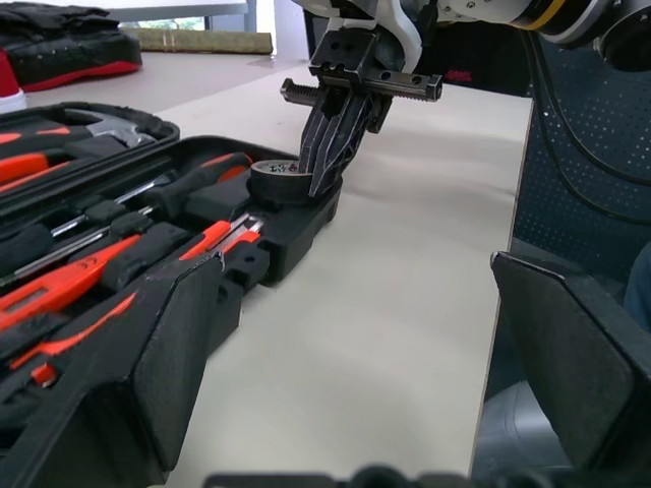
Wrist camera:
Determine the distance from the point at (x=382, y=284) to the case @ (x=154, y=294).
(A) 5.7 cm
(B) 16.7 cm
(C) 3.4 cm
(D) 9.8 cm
(B)
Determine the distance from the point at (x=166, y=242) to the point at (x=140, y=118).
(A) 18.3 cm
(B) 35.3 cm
(A)
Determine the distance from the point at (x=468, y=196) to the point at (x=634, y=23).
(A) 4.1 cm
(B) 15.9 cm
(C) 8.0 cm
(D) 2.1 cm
(B)
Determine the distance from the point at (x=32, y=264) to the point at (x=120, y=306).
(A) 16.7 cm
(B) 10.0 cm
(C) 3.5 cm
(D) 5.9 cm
(D)
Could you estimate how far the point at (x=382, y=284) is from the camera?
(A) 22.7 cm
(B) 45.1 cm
(A)
